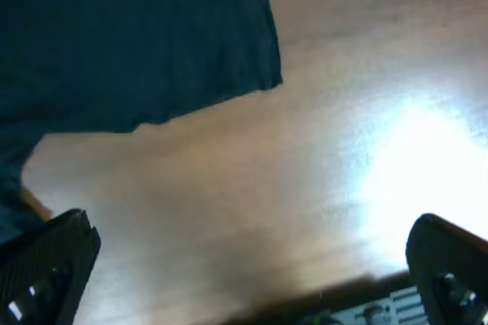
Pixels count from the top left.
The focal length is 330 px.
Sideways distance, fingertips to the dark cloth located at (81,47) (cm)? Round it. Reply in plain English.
The left/right gap between the gripper fingers and the dark cloth located at (81,47) measures 18 cm to the left.
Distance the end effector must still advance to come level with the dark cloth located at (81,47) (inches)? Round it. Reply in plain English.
The remaining forward travel before the fingers are even with the dark cloth located at (81,47) is 11 in.
